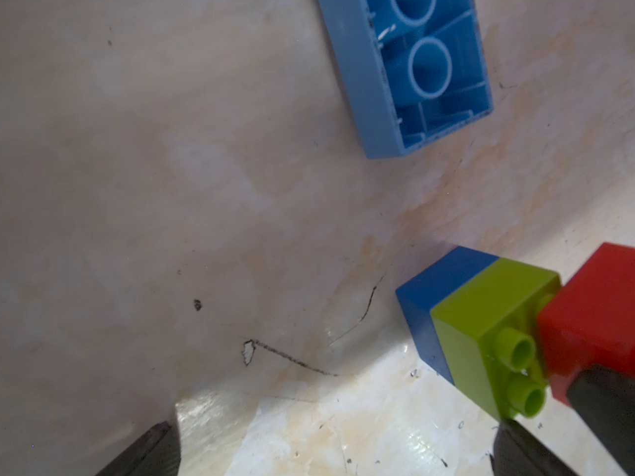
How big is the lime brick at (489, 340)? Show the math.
True size ≈ 4.3 cm
Endpoints: (480, 406), (501, 258)
Size in pixels = sqrt((501 - 480)^2 + (406 - 258)^2) = 149 px
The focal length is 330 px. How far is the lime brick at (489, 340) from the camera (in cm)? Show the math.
Distance = focal length * true size / size in pixels = 330 * 4.3 / 149 = 9.5 cm
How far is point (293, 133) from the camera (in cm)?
9.6
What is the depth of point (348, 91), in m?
0.093
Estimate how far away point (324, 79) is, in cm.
9.6
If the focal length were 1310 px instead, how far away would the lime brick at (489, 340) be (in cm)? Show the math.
Distance = focal length * true size / size in pixels = 1310 * 4.3 / 149 = 37.8 cm
